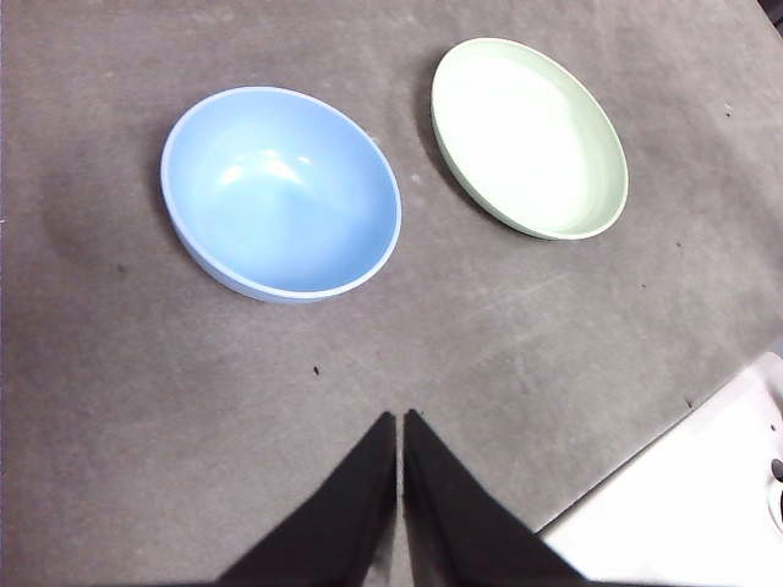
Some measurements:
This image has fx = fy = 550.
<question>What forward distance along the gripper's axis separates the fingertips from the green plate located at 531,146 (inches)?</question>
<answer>16.2 in ahead.</answer>
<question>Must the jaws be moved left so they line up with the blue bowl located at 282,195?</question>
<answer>yep</answer>
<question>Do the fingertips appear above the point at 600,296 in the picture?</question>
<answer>Nope.</answer>
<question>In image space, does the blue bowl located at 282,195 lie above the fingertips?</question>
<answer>Yep.</answer>
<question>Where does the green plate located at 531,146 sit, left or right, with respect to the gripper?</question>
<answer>I'd say right.</answer>
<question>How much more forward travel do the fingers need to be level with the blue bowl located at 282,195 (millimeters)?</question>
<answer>256 mm in the pointing direction.</answer>
